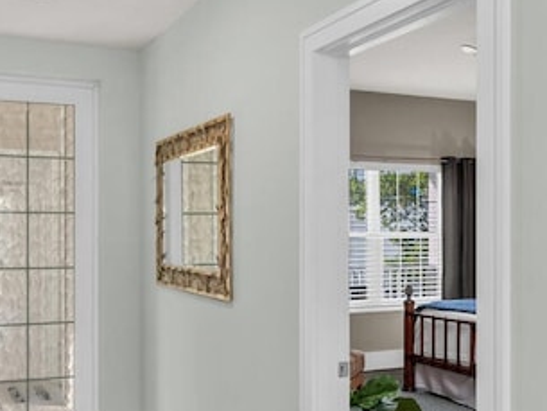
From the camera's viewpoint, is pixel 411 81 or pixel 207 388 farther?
pixel 411 81

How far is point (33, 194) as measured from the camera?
4688 mm

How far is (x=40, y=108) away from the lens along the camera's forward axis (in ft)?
15.5

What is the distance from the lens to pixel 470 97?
7.47m

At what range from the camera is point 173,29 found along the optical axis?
4236 mm

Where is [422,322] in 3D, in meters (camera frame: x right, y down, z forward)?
(1.26, 0.99, 6.51)

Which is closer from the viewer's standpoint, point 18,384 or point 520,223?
point 520,223

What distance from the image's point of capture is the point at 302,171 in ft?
8.95

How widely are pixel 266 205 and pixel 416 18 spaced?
1057mm

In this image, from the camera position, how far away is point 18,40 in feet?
14.9

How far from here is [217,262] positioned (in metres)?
3.52

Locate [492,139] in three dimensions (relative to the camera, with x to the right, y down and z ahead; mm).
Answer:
(517, -156, 1842)

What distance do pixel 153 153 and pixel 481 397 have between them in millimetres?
3063

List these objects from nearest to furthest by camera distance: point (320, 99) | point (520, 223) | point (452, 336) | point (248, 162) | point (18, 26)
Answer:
1. point (520, 223)
2. point (320, 99)
3. point (248, 162)
4. point (18, 26)
5. point (452, 336)

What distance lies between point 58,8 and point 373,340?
4551mm

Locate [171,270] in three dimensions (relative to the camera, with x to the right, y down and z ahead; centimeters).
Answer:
(-56, 36, 418)

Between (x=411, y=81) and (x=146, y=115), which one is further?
(x=411, y=81)

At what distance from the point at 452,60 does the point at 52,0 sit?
122 inches

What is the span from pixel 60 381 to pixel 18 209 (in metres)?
1.11

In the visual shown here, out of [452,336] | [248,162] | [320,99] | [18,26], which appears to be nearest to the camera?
[320,99]

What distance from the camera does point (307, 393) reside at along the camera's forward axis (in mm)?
2661

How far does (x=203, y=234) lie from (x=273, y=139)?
900 mm

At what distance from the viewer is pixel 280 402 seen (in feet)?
9.53
